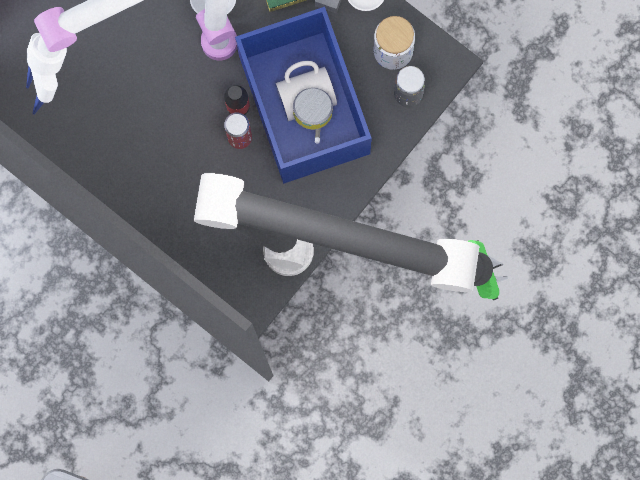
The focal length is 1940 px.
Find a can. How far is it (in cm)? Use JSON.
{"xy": [238, 130], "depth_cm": 409.4}
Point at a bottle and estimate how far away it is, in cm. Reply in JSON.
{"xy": [237, 100], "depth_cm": 412.4}
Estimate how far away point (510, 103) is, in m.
5.094
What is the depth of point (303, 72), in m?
4.246
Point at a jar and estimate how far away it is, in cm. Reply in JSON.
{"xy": [394, 42], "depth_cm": 411.0}
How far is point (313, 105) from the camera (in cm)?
410.1
